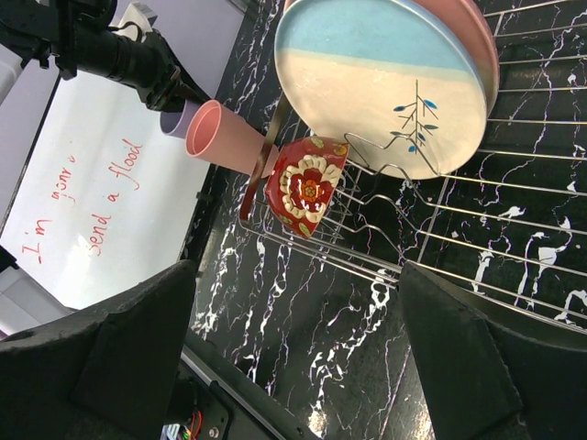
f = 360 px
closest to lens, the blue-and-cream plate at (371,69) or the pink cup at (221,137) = blue-and-cream plate
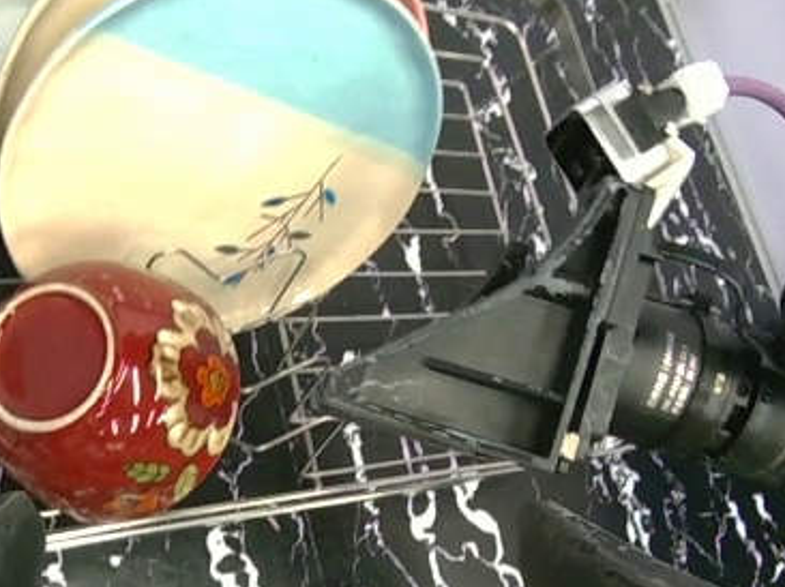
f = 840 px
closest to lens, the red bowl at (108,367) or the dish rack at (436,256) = red bowl
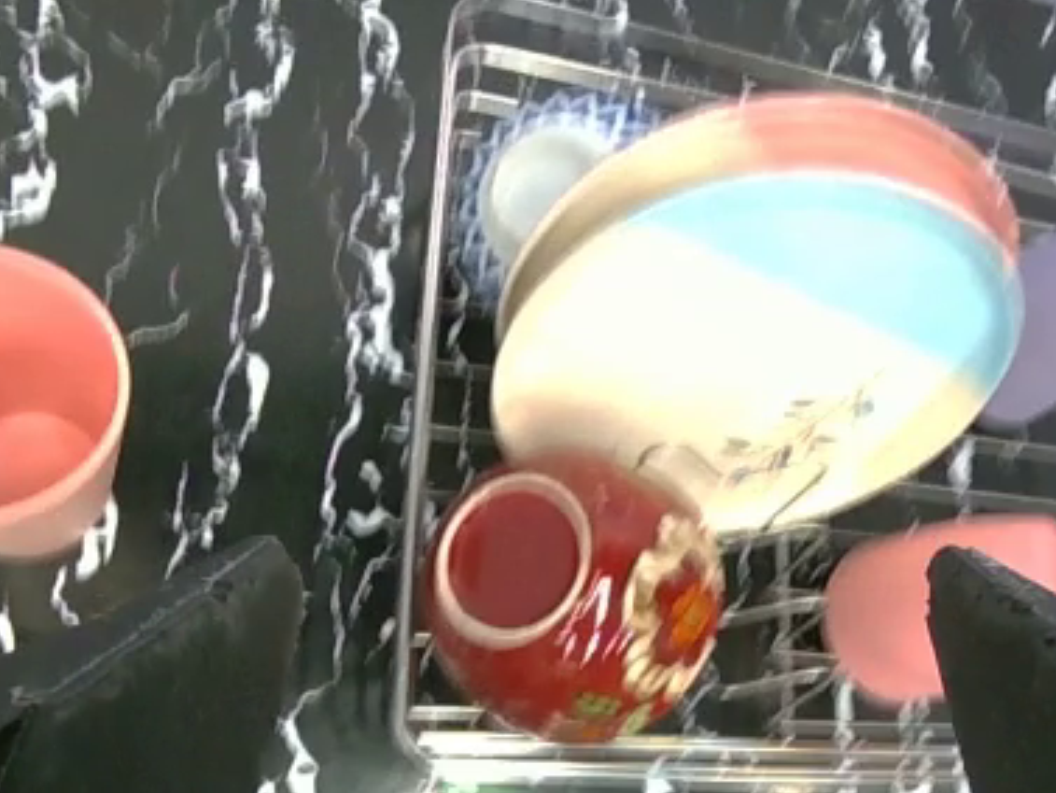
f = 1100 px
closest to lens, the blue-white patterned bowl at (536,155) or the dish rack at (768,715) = blue-white patterned bowl
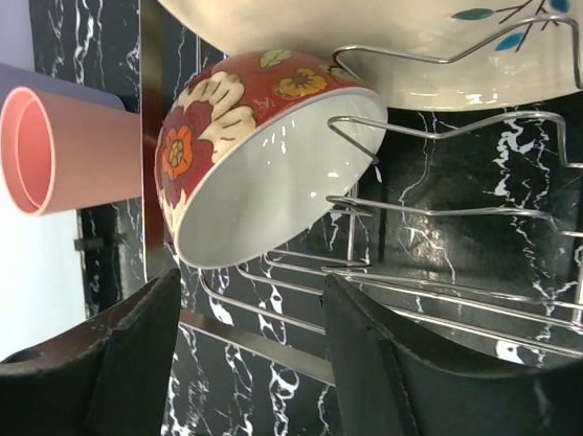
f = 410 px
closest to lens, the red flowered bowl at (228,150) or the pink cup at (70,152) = red flowered bowl
